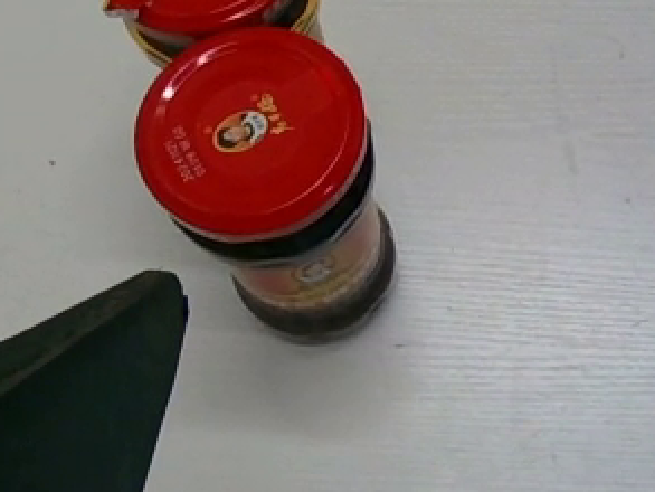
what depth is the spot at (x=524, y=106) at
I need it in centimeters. About 38.9 centimeters
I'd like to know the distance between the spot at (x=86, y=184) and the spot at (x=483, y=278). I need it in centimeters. About 18.1 centimeters
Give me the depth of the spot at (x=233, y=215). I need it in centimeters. About 24.4 centimeters
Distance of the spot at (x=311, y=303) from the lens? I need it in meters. About 0.321 meters
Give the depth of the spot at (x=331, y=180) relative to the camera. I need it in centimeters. About 24.4 centimeters
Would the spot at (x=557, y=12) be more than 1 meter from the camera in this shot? No
